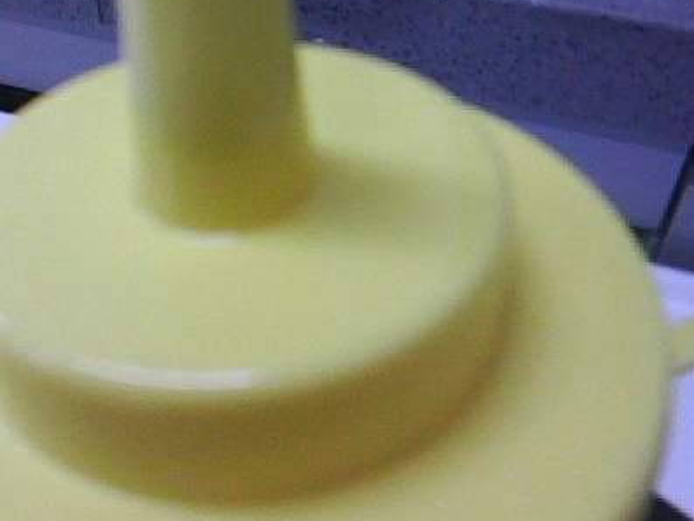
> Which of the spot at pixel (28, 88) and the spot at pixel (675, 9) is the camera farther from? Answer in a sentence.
Between the spot at pixel (28, 88) and the spot at pixel (675, 9), the greater distance from the camera belongs to the spot at pixel (28, 88).
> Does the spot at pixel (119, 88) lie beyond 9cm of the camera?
No.
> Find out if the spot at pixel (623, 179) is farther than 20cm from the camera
Yes.
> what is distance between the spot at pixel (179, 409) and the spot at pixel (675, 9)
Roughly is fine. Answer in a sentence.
As the crow flies, the spot at pixel (179, 409) to the spot at pixel (675, 9) is 27cm.
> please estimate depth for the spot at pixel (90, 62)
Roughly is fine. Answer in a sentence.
The z-distance from the camera to the spot at pixel (90, 62) is 36cm.
